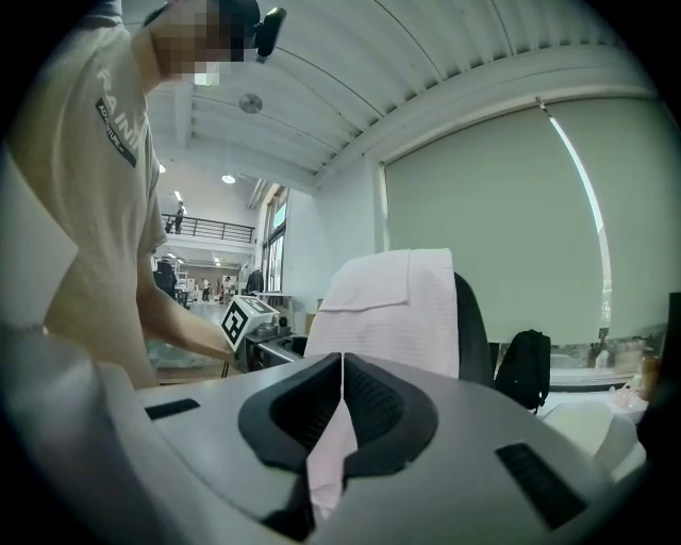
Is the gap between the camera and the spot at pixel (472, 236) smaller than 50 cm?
No.
